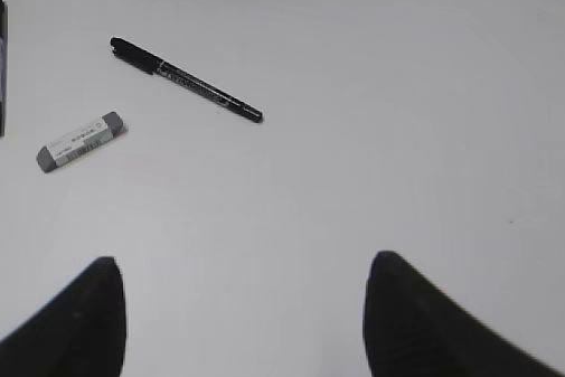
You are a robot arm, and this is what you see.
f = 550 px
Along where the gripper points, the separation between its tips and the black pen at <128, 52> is 0.34 m.
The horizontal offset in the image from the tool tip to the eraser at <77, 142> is 0.11 m left.
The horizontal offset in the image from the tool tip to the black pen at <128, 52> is 0.09 m left.
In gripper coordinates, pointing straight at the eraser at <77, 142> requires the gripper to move down.
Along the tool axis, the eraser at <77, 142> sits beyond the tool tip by 0.27 m.
